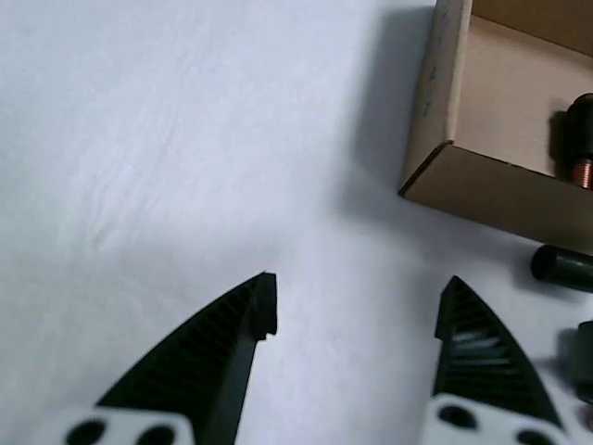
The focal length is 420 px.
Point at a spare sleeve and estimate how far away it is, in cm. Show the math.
Pixel: (560, 267)
Endpoints: (559, 285), (568, 251)
Apparent size = sqrt((568 - 559)^2 + (285 - 251)^2) = 35 px
Physical size: about 1.7 cm
Distance from the camera = focal length * physical size / apparent size = 420 * 1.7 / 35 = 20.4 cm
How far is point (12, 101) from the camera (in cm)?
21.4
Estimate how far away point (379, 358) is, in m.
0.186
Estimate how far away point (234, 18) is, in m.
0.267
